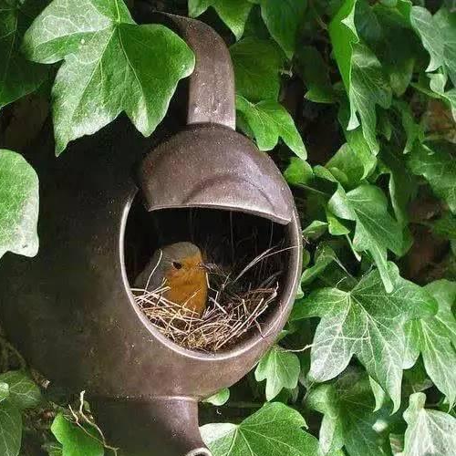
sensor-to-metal teapot distance	74.9 centimetres
distance from the metal teapot at pixel x=94, y=274 to the ivy leaf at pixel x=364, y=328	25.0 centimetres
point x=14, y=409 → point x=147, y=400 length	12.4 centimetres
range point x=202, y=148 to point x=175, y=125	2.5 centimetres
depth of the ivy leaf at pixel x=364, y=328	91.3 centimetres
